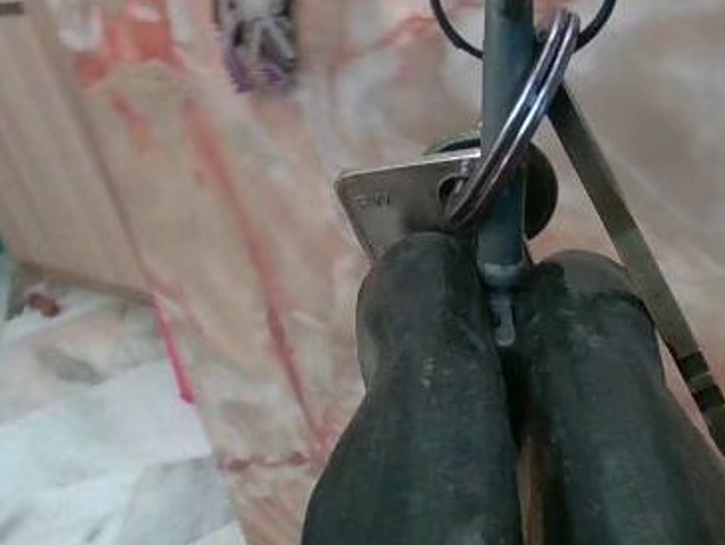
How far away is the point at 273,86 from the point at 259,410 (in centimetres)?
31.4

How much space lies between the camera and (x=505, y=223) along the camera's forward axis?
0.294ft

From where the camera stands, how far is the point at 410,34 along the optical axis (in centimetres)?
44.0

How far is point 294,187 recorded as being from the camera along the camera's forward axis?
554 mm

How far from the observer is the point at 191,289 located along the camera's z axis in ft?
2.250

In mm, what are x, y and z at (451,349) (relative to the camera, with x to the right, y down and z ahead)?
(8, 7, 72)

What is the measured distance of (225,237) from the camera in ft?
2.048

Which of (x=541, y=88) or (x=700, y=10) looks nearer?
(x=541, y=88)

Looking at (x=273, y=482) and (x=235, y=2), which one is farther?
(x=273, y=482)

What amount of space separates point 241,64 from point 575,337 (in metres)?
0.474

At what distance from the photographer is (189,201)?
62.9 centimetres

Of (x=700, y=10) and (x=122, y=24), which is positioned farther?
(x=122, y=24)

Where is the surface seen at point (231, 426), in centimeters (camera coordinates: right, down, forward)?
(-11.9, 14.1, 75.8)

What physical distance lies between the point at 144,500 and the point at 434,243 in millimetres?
1328

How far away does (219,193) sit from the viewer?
603mm

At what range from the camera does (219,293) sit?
66.7 centimetres

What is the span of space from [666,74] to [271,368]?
1.360ft

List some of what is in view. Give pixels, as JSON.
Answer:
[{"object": "flat key blade", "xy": [400, 199]}]
